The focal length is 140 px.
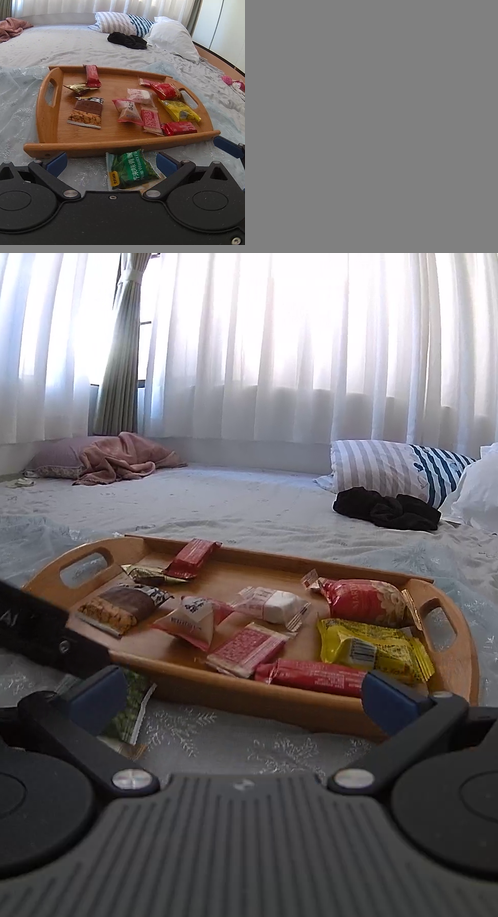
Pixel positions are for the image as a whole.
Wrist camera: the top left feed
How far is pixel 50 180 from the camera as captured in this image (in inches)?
2.63

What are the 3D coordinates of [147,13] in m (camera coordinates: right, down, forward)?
(0.325, -1.271, 1.270)

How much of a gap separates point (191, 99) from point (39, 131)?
350mm

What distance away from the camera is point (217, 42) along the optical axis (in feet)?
3.375

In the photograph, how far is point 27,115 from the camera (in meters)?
0.204

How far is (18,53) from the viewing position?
40.4 cm

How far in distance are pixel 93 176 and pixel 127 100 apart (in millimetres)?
147

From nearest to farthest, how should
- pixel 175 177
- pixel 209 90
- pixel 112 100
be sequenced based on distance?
1. pixel 175 177
2. pixel 112 100
3. pixel 209 90

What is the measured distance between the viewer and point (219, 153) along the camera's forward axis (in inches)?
9.67

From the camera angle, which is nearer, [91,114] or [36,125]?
[36,125]

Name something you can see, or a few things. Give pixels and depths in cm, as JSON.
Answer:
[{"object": "green snack packet", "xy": [131, 169], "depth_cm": 16.5}, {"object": "wooden tray", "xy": [49, 117], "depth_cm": 19.1}]

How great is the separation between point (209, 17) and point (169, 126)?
5.502 ft

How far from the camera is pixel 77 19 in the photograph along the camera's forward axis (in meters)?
1.160

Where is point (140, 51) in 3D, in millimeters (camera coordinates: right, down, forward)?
(101, -382, 683)

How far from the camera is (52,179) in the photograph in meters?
0.068

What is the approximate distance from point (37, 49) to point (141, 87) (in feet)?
1.554

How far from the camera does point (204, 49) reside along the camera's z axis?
122.4cm

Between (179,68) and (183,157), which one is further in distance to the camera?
(179,68)
